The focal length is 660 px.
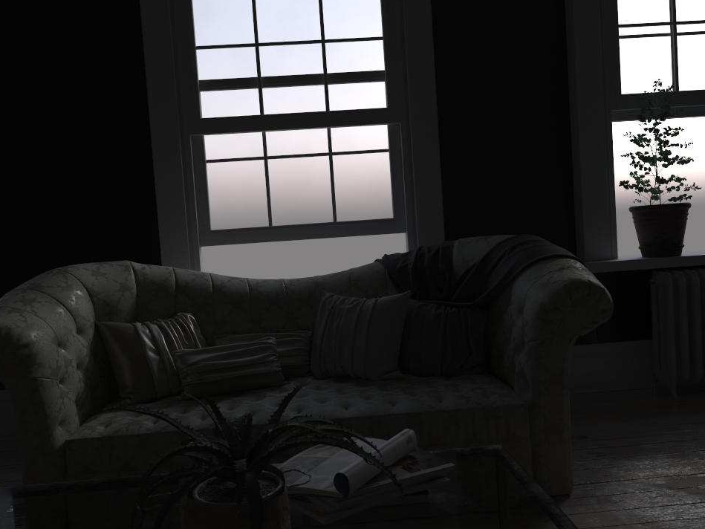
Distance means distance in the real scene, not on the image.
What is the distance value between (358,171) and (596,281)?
6.39 ft

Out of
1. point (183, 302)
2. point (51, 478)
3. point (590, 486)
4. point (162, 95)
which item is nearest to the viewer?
point (51, 478)

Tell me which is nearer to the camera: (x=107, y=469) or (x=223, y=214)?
(x=107, y=469)

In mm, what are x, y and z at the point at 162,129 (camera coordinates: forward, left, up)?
(4184, 1208, 856)

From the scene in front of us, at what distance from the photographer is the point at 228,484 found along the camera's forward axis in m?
1.24

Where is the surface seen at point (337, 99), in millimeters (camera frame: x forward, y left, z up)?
(4301, 97, 1072)

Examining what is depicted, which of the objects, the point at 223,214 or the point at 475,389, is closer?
the point at 475,389

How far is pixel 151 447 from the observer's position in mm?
2758

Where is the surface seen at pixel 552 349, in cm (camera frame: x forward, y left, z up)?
(283, -86, -36)

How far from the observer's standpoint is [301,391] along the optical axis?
3.20 metres

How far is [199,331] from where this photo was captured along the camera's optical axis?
3563 mm

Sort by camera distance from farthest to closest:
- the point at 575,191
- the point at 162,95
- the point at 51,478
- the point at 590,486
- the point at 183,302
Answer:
the point at 575,191
the point at 162,95
the point at 183,302
the point at 590,486
the point at 51,478

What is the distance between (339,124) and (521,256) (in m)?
1.62

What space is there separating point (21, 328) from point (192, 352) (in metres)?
0.79

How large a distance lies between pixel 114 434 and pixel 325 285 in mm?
1469

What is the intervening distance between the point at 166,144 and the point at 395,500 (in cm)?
323

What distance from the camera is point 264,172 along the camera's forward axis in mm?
4342

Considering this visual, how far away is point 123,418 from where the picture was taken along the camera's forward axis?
9.57 ft

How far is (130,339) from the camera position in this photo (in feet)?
10.8

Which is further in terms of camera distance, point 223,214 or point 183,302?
point 223,214

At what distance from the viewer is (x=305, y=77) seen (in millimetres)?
4279

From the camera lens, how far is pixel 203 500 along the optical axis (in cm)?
116

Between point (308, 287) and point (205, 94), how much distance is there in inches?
58.0
